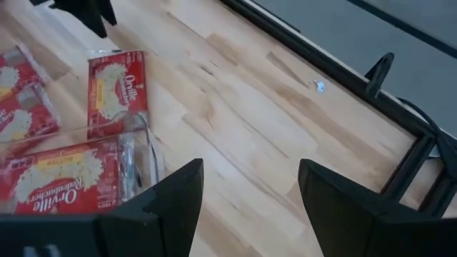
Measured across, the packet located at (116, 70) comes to 0.106 m.
